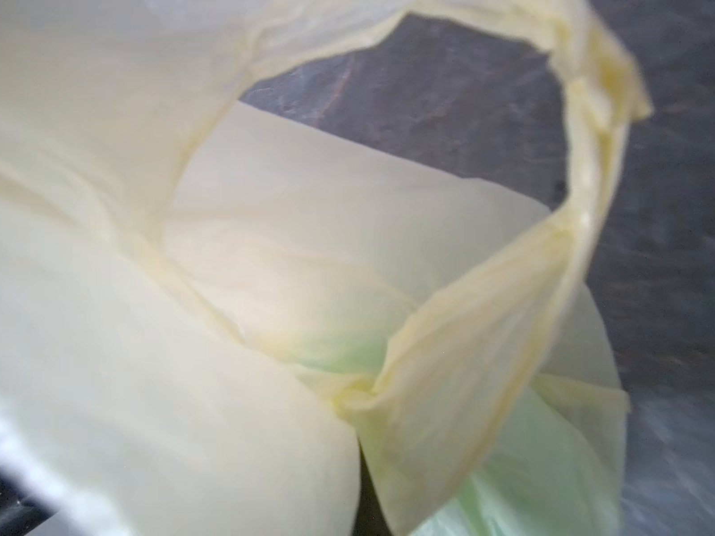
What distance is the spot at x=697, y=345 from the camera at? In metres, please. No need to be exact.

Around 0.11 metres

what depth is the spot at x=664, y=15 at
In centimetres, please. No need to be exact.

Around 13 centimetres

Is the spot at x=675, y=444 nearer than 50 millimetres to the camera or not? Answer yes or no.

No

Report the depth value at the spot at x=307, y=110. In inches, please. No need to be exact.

Around 10 inches

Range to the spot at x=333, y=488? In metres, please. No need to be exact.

Around 0.07 metres

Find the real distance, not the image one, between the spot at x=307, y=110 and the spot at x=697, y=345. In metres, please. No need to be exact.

Around 0.27 metres

